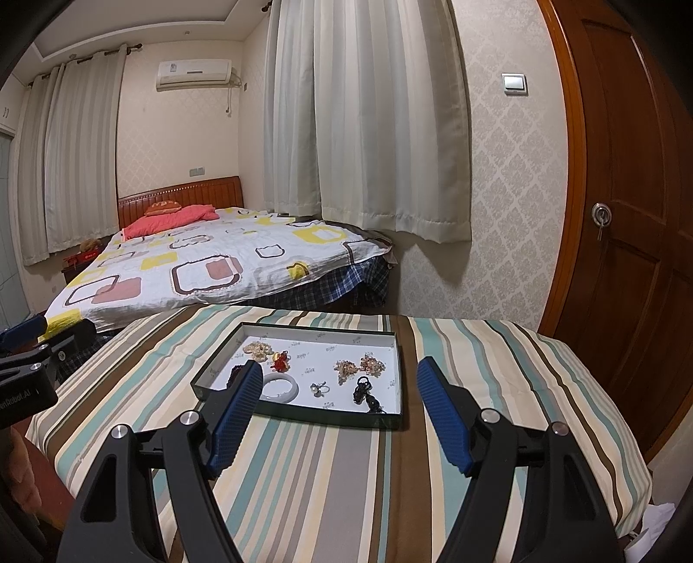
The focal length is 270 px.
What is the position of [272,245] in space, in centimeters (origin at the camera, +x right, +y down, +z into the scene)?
(-27.7, -21.5, 108.6)

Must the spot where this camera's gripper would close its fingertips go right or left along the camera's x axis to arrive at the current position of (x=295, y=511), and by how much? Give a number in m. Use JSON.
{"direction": "left", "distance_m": 0.048}

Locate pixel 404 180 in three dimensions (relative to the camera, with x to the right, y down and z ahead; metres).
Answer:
(0.264, -0.460, 0.957)

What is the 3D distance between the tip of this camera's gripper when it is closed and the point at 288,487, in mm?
236

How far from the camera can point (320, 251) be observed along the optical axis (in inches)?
41.49

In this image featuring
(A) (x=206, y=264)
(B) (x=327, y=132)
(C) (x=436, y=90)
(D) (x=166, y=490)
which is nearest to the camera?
(D) (x=166, y=490)

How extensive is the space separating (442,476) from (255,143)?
2.711 meters

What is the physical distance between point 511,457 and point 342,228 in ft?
4.403

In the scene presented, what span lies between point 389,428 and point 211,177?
2957 mm

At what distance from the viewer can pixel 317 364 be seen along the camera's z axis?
47.5 cm

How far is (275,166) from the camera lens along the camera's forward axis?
1587 millimetres

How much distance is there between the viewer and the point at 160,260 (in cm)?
93.7

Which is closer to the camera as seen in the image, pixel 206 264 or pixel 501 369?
pixel 501 369

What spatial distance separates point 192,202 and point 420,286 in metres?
2.411

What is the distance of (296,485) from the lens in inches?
10.09

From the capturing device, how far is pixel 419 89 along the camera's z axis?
2.234 feet

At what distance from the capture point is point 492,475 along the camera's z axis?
0.049 metres

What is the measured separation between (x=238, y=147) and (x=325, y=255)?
2364 mm

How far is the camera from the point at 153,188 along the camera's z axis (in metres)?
2.070

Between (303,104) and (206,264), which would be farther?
(303,104)

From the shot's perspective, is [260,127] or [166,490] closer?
[166,490]

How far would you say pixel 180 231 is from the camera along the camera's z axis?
164.8 centimetres

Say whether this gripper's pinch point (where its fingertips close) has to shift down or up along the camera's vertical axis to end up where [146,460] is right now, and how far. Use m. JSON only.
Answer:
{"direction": "down", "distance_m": 0.017}

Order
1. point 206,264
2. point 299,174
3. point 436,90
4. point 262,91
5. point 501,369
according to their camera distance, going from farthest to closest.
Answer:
point 262,91 > point 299,174 > point 206,264 > point 436,90 > point 501,369

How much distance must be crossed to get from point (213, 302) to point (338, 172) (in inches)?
33.45

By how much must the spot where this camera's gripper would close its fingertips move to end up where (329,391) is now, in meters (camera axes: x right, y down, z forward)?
(-0.015, 0.117, 0.283)

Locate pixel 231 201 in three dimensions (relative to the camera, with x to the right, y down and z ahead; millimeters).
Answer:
(-1155, -1037, 2604)
